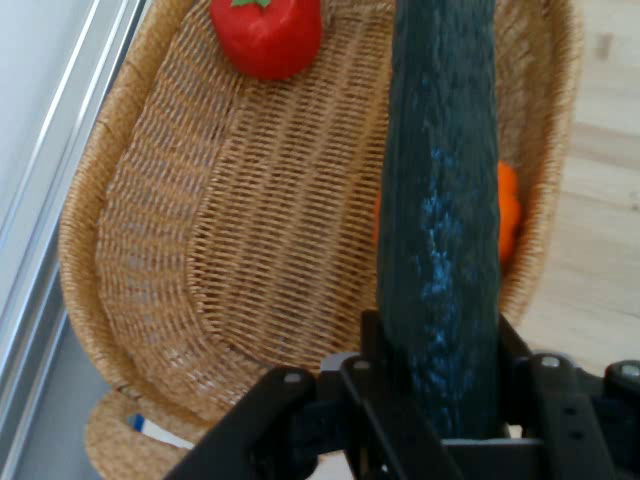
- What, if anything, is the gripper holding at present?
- A dark green cucumber
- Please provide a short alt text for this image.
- A robotic gripper holds a long dark green vegetable above a wicker basket containing a red item and an orange item.
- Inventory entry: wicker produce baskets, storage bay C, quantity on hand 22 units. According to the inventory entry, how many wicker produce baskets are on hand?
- The entry records 22 units on hand.
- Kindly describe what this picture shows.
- The picture shows a woven basket on a light wooden surface, seen from above, with a red tomato-like object and a partly hidden orange object inside, while a black gripper holds a dark green cucumber in the foreground.
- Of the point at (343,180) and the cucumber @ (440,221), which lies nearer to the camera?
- the cucumber @ (440,221)
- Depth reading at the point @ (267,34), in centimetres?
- 38.9 centimeters
